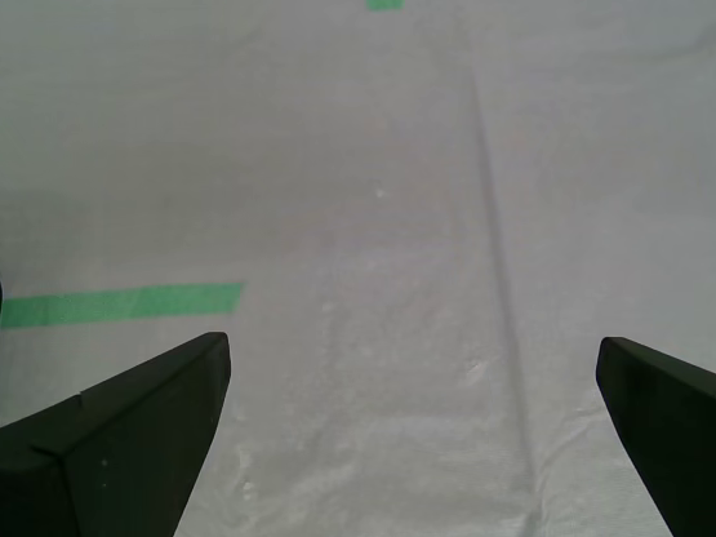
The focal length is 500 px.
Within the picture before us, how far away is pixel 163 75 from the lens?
0.343 meters

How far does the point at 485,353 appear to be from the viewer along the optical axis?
30.4 cm

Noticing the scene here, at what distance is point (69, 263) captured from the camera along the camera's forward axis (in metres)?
0.314

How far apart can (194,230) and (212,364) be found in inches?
9.36

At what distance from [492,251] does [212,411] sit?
25.1 centimetres

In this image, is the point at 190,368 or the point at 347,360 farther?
the point at 347,360

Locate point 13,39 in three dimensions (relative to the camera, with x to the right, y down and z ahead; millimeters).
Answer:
(-241, -160, 351)

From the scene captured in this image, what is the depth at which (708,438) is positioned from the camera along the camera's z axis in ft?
0.245

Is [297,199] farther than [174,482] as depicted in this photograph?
Yes

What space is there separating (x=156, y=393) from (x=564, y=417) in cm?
27.7

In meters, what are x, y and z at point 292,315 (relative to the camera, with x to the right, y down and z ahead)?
(-0.040, 0.029, 0.307)

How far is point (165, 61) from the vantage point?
346mm

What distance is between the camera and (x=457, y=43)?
0.350 metres

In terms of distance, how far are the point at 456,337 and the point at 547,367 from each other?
0.059 metres

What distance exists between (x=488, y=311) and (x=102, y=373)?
0.773ft

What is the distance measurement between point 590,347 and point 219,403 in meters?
0.268

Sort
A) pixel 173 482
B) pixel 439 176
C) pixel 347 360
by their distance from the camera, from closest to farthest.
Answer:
pixel 173 482, pixel 347 360, pixel 439 176

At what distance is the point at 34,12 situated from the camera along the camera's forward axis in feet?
1.170

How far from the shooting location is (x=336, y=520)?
28.3 cm

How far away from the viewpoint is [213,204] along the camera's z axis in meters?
0.322

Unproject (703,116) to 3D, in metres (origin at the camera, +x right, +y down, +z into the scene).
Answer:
(0.244, -0.107, 0.342)

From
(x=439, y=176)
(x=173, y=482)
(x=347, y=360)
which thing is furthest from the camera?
(x=439, y=176)
